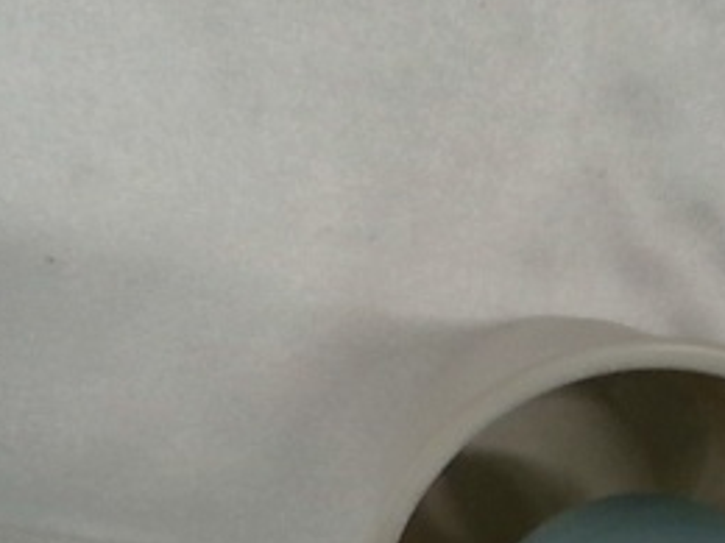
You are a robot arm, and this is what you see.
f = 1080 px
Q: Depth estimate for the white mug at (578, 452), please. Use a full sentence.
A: In camera coordinates, the white mug at (578, 452) has a depth of 0.245 m.
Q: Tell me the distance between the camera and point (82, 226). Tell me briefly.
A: The scene depth at point (82, 226) is 0.250 m.
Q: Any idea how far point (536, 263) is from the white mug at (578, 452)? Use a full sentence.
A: Measured in 3D, the distance from point (536, 263) to the white mug at (578, 452) is 0.045 m.
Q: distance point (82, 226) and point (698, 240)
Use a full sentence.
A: Measured point to point, point (82, 226) and point (698, 240) are 0.138 m apart.
